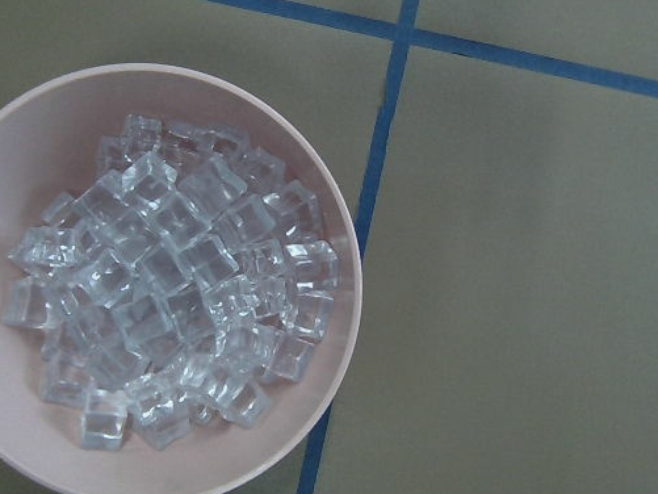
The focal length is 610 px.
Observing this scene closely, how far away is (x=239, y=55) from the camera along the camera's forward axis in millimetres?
372

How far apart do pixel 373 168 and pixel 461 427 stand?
0.168m

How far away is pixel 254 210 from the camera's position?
31.4 centimetres

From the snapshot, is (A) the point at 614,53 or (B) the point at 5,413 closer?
(B) the point at 5,413

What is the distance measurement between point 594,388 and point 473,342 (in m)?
0.080

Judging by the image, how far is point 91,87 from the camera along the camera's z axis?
0.283m

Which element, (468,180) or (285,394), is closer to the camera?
(285,394)

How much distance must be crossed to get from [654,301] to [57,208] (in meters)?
0.355

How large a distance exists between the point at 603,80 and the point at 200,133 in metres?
0.242

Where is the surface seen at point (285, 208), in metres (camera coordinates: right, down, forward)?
(-0.022, -0.020, 0.316)

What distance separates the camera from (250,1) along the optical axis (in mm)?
372

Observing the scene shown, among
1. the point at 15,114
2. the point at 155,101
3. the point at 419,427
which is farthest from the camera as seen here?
the point at 419,427

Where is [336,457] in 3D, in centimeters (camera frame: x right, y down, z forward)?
(0.5, 13.0, 36.9)

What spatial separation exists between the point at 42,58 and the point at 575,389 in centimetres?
38.2

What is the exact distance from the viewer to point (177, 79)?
28.0cm

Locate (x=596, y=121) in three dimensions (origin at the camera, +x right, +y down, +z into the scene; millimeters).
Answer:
(162, -76, 370)

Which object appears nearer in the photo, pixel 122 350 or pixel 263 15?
pixel 122 350

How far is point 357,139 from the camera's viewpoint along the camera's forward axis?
371 millimetres

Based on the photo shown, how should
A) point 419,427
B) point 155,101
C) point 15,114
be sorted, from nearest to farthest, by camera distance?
1. point 15,114
2. point 155,101
3. point 419,427

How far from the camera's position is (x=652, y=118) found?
369 millimetres

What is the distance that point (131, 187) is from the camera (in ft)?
1.036

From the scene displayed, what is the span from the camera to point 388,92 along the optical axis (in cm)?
37.1

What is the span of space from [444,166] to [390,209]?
0.042 meters
